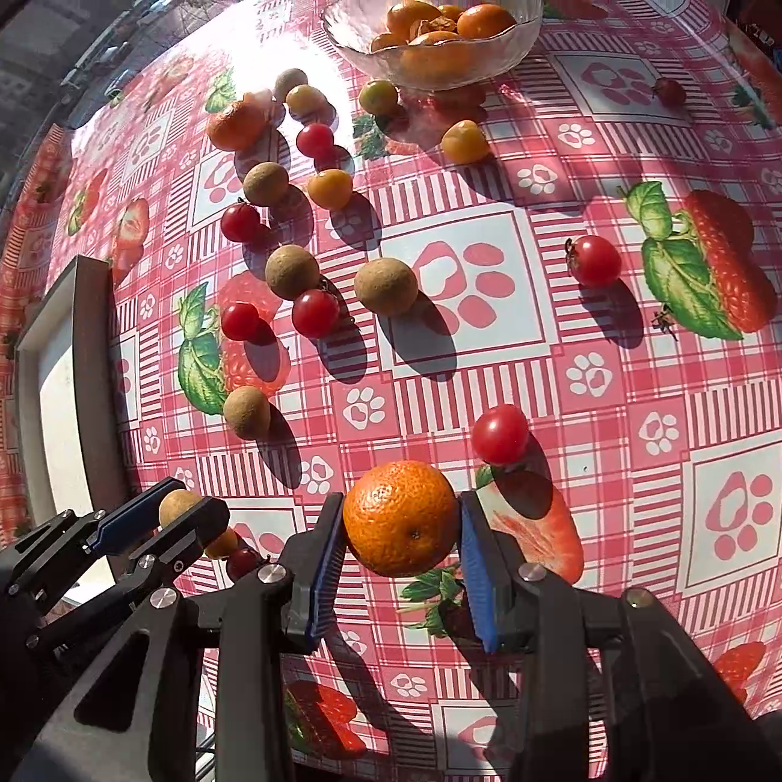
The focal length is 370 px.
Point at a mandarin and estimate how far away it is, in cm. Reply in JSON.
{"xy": [402, 518], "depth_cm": 9.7}
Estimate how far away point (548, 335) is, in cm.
14.6
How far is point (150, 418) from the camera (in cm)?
21.1
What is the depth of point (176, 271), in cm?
20.5
